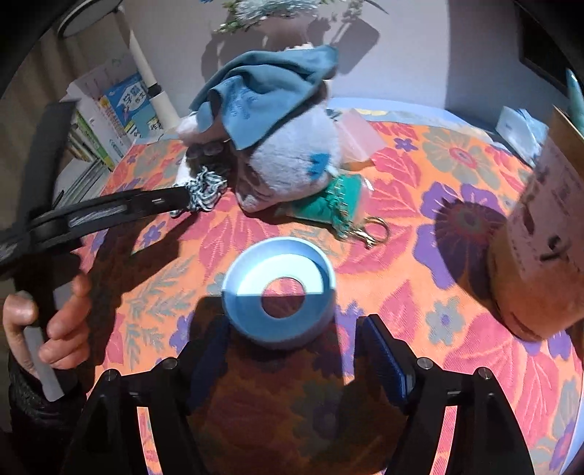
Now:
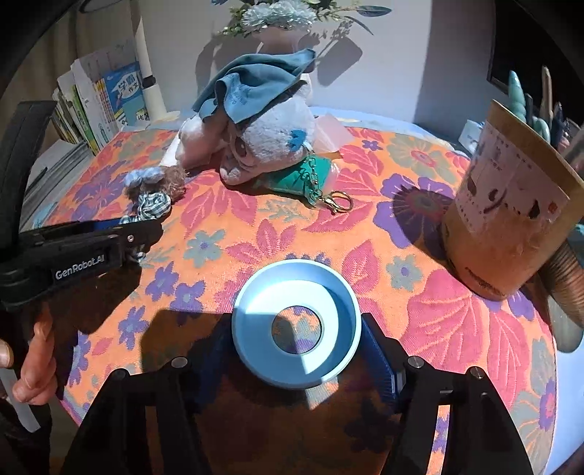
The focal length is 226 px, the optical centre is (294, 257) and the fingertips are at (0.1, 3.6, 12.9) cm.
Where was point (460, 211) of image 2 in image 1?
[512, 247]
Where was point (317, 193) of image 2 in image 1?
[348, 225]
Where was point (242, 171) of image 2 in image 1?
[259, 200]
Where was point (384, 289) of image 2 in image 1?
[421, 344]
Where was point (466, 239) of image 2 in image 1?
[515, 284]
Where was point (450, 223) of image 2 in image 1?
[499, 258]
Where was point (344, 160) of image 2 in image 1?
[376, 168]
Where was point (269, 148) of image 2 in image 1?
[285, 179]
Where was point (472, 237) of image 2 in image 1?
[522, 283]
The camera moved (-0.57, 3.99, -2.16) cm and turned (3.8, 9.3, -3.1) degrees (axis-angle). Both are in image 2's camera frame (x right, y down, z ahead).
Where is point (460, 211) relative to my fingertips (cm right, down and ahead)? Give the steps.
Match in image 1: (512, 247)
Lens distortion: too large to triangulate
Depth by eye ≈ 12.6 cm
Right of the camera ≈ 11.7 cm
Down from the camera ≈ -3.3 cm
From the fingertips = (right, down, depth) - fingertips = (11.7, -3.3, 12.6) - (0.1, 3.6, 12.9) = (11.6, -6.9, -0.3) cm
Between the fingers? no
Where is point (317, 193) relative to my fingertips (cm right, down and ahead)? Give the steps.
Match in image 1: (348, 225)
Lens distortion: small
Without the rotation = (348, 225) rotated by (-3.8, -9.3, 3.1) degrees = (311, 243)
Parallax in y = 243 - 193 = 50 px
Pixels from centre = 243 - 257 = -14 px
Depth = (focal length · move down - pixels from centre · move ahead) / parallax = (226 · 3.99 - (-14) · (-2.16)) / 50 = (901.74 - 30.24) / 50 = 871.5 / 50 = 17.4 cm
Right of the camera ≈ 1.8 cm
Down from the camera ≈ -5.1 cm
From the fingertips = (right, down, depth) - fingertips = (1.8, -5.1, 17.4) - (0.1, 3.6, 12.9) = (1.7, -8.7, 4.5) cm
Between the fingers? no
